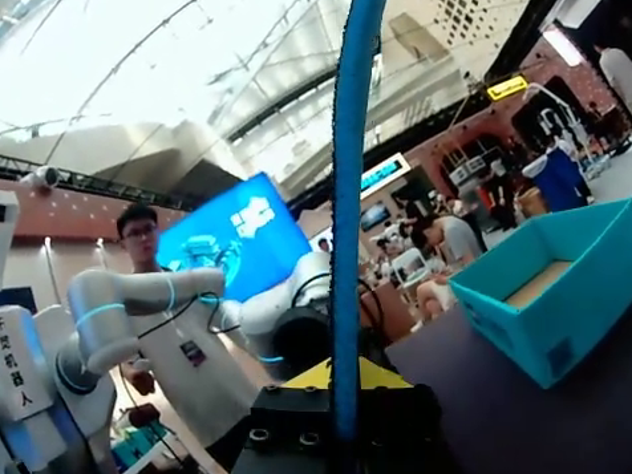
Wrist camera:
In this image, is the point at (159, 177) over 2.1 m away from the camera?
yes

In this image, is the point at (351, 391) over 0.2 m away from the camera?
no

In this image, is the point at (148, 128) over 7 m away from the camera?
no

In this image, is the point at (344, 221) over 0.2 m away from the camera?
no

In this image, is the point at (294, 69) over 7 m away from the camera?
no

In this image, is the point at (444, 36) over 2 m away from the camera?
yes

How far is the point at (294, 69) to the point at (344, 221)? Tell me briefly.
Best guess: 6.3 m.

